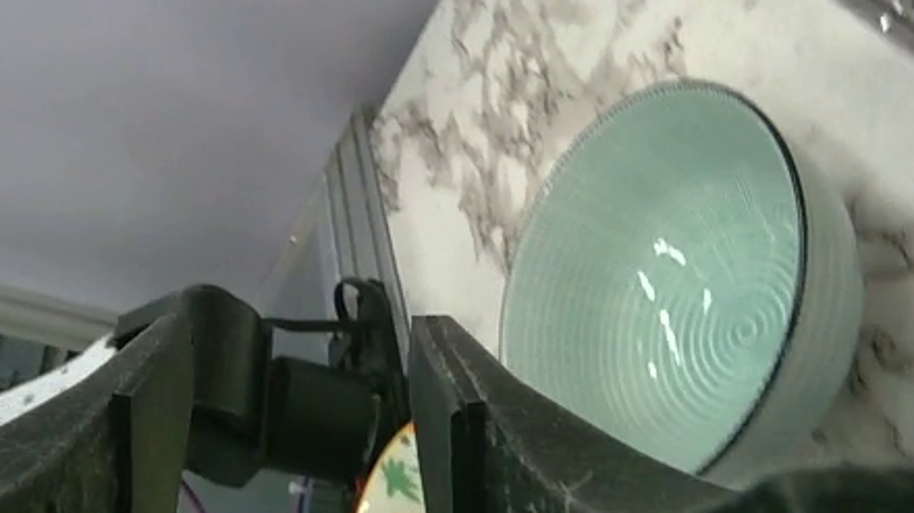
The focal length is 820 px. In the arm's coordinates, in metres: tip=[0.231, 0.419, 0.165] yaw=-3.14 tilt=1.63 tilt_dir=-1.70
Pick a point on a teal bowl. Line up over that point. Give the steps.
Teal bowl: at (688, 291)
Spot straight below the gripper: (875, 501)
Gap right in the picture ≈ -0.011 m
Gap up in the picture ≈ 0.072 m
Picture right, in the arm's axes = (cos(yaw), sin(yaw)) = (cos(-3.14), sin(-3.14)) = (-1.000, -0.002)
Picture up, in the arm's axes = (-sin(yaw), cos(yaw)) = (0.002, -1.000)
Move = gap right × picture right + gap up × picture up = -0.011 × (-1.000, -0.002) + 0.072 × (0.002, -1.000) = (0.011, -0.072) m
Target = tip + move = (0.231, 0.419) + (0.011, -0.072) = (0.242, 0.347) m
Distance to move = √(0.011² + (-0.072)²) = 0.073 m
Lined up before the move (within 0.02 m)? 0.073 ≥ 0.02, so no
